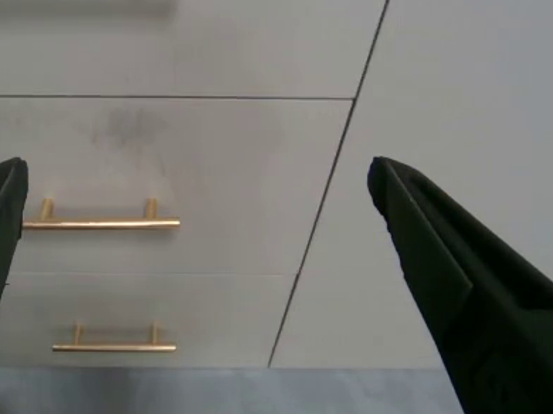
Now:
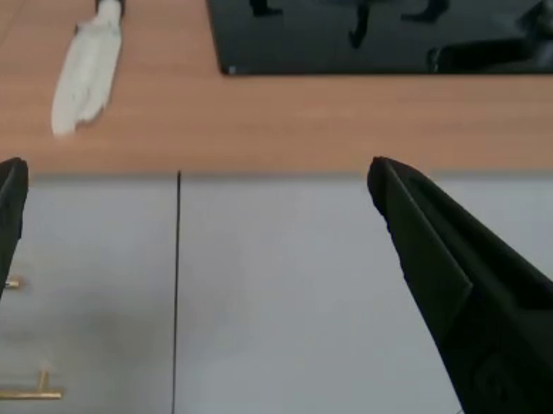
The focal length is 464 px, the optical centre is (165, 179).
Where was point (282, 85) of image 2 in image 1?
out of view
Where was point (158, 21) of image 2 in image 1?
out of view
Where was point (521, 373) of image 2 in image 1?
on the gripper
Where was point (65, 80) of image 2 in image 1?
out of view
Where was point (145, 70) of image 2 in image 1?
out of view
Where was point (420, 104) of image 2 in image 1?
out of view
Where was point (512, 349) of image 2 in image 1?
on the gripper
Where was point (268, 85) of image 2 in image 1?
out of view
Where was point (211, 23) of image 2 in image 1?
out of view
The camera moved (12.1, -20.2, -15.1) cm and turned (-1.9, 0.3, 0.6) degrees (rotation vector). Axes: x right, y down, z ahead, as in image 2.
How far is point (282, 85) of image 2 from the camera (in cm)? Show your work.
Same point in image 1: out of view, so can't triangulate
Depth ≈ 34.1 cm
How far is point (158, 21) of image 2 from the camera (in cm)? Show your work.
Same point in image 1: out of view, so can't triangulate
Depth ≈ 38.9 cm
